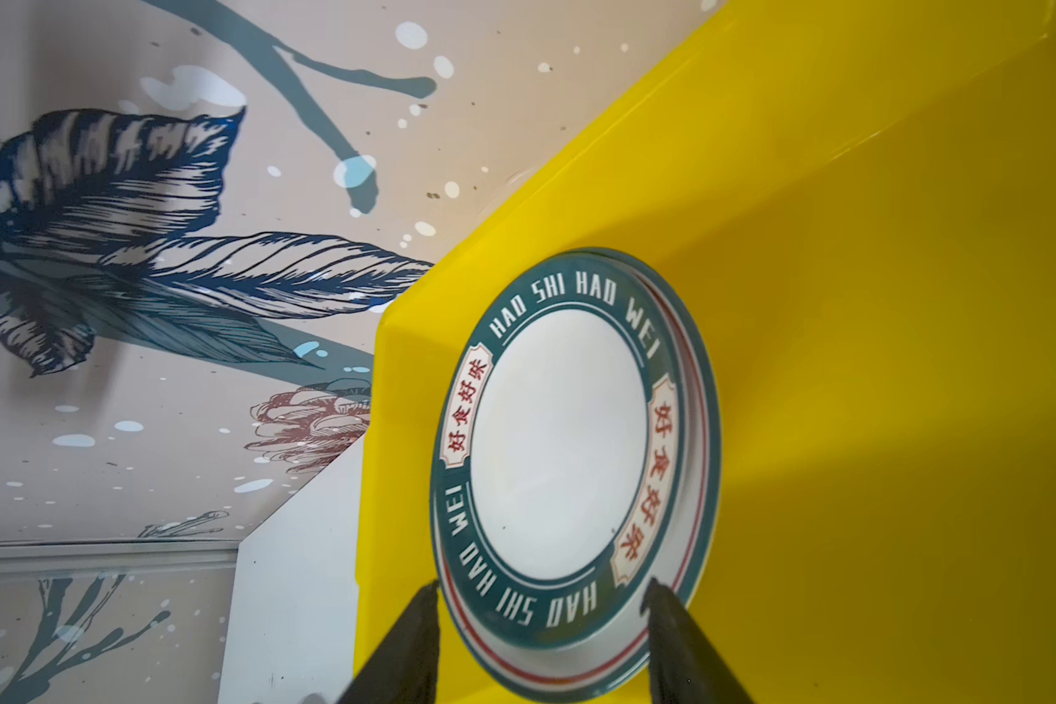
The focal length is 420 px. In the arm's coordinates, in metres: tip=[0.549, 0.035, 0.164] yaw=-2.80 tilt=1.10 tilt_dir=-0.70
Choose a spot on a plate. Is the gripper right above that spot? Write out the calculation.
Plate: pixel (576, 452)
Going straight down, the gripper lands at: (680, 590)
Error right in the picture ≈ -0.059 m
Error up in the picture ≈ 0.056 m
Picture right, in the arm's axes = (cos(yaw), sin(yaw)) = (cos(-2.80), sin(-2.80)) = (-0.942, -0.335)
Picture up, in the arm's axes = (-sin(yaw), cos(yaw)) = (0.335, -0.942)
Move = error right × picture right + error up × picture up = -0.059 × (-0.942, -0.335) + 0.056 × (0.335, -0.942) = (0.074, -0.033) m
New position = tip + move = (0.549, 0.035) + (0.074, -0.033) = (0.623, 0.002) m
Length of the move = √(0.074² + (-0.033)²) = 0.081 m
Lined up (within 0.02 m)? 0.081 ≥ 0.02, so no
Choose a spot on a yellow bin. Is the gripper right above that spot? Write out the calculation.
Yellow bin: pixel (870, 169)
Going straight down, the gripper lands at: (680, 590)
Error right in the picture ≈ 0.084 m
Error up in the picture ≈ 0.159 m
Picture right, in the arm's axes = (cos(yaw), sin(yaw)) = (cos(-2.80), sin(-2.80)) = (-0.942, -0.335)
Picture up, in the arm's axes = (-sin(yaw), cos(yaw)) = (0.335, -0.942)
Move = error right × picture right + error up × picture up = 0.084 × (-0.942, -0.335) + 0.159 × (0.335, -0.942) = (-0.026, -0.178) m
New position = tip + move = (0.549, 0.035) + (-0.026, -0.178) = (0.523, -0.143) m
Length of the move = √((-0.026)² + (-0.178)²) = 0.180 m
Lined up (within 0.02 m)? 0.180 ≥ 0.02, so no
